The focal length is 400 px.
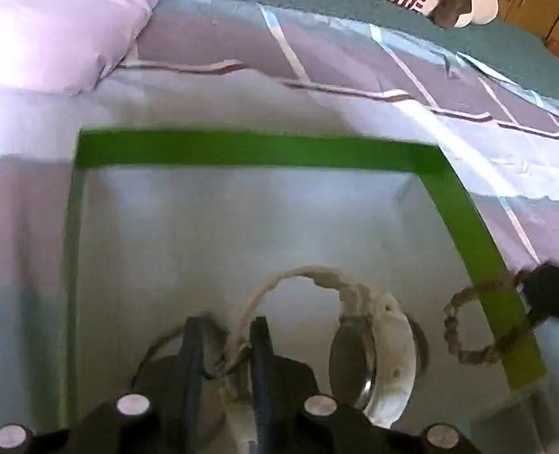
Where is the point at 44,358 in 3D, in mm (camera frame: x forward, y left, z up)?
(199, 136, -79)

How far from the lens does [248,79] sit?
1.349ft

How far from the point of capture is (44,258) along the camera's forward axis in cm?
23.5

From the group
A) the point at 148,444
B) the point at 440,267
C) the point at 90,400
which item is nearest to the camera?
the point at 148,444

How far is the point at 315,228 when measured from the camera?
12.41 inches

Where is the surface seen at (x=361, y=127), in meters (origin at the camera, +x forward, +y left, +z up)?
(0.426, -0.091, 0.107)

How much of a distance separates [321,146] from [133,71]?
0.231 meters

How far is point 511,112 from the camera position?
60.8 centimetres

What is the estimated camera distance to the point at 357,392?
0.404ft

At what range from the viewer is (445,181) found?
0.306 metres

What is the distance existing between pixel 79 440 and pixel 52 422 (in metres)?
0.164

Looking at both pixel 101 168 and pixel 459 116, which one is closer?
pixel 101 168

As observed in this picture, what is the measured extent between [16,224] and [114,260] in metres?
0.082

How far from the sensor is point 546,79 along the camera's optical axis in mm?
863

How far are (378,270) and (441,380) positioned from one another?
9.9cm

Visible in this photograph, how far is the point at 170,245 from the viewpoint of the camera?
269 millimetres

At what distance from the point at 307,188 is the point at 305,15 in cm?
39.6

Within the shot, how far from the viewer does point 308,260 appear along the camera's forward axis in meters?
0.296

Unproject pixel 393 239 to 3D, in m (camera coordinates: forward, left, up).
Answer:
(0.332, -0.097, -0.011)

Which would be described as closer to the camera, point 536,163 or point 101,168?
point 101,168

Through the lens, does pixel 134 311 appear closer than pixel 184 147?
Yes

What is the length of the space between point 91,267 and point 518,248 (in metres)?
0.411

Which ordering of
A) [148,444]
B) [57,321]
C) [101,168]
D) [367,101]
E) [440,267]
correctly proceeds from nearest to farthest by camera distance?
[148,444] → [57,321] → [101,168] → [440,267] → [367,101]
